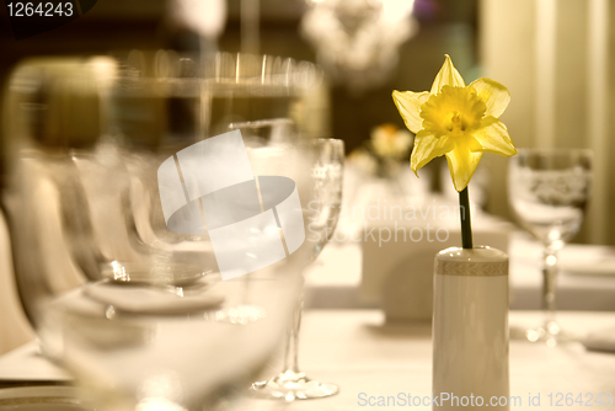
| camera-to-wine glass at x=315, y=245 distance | 663 millimetres |
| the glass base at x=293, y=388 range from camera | 702 millimetres |
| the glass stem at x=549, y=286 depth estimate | 913 millimetres |
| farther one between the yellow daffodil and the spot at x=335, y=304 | The spot at x=335, y=304 |
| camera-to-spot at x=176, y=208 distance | 480 millimetres |
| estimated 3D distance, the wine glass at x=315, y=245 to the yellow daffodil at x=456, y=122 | 128 millimetres |
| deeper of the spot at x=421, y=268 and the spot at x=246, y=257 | The spot at x=421, y=268 |
